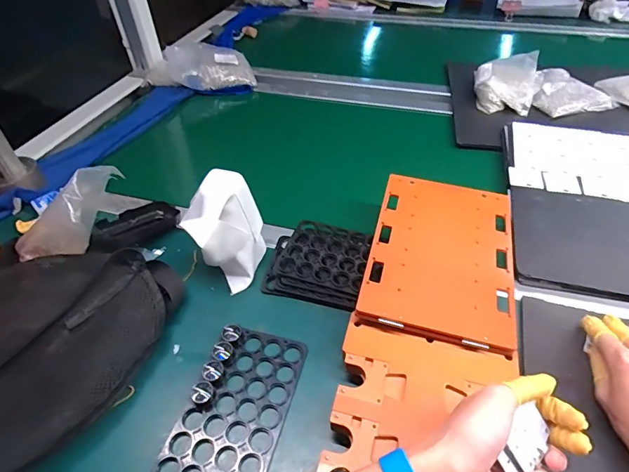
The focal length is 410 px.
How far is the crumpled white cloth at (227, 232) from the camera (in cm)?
51.0
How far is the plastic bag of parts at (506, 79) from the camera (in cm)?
83.0
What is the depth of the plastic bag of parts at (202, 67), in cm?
97.1
